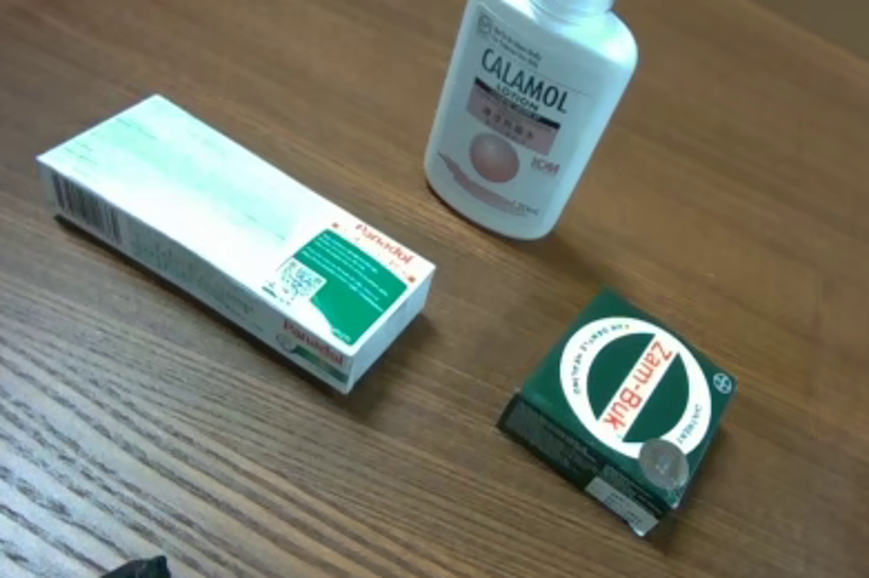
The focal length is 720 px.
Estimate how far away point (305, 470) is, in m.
0.22
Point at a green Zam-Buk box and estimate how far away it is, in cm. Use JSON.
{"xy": [616, 410], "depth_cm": 24.0}
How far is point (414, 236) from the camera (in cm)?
29.2
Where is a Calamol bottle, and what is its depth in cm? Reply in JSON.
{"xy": [547, 50], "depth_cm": 23.9}
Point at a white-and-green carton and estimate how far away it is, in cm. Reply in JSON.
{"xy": [156, 183], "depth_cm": 23.2}
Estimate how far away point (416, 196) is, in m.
0.30
